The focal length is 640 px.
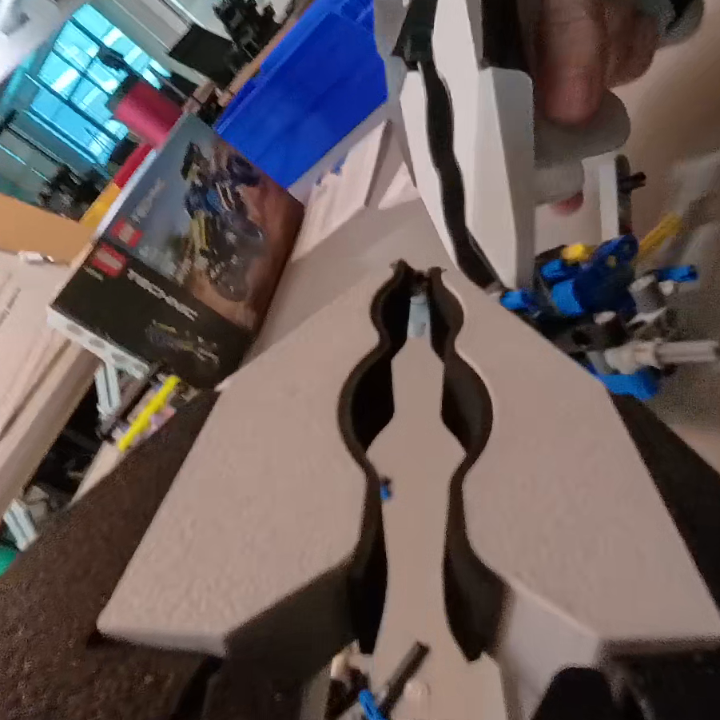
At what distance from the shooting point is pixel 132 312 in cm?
48.3

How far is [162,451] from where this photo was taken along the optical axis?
3.51 inches

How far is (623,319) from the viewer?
0.576ft

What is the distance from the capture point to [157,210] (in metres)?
0.531

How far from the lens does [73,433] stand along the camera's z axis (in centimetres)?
173.8

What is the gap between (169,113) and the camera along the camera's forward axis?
0.818 metres

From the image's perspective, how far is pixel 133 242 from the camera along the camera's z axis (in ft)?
1.654

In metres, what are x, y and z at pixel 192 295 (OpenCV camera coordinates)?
(-0.130, -0.052, 0.520)

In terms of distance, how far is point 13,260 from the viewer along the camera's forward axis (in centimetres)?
58.2

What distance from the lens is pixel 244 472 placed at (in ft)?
0.278
